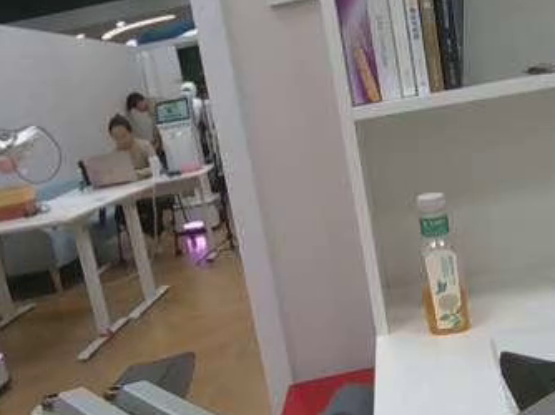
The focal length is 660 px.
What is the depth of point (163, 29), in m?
5.908
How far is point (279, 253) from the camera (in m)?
1.228
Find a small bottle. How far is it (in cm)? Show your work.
Pixel: (442, 284)
Edges: (434, 194), (448, 332)
Size in the image = √((448 - 434)² + (332 - 194)²) = 139 px
True size ≈ 20.1 cm
Depth = focal length × true size / size in the image = 660 × 20.1 / 139 = 95.4 cm
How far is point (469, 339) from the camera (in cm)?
91.3
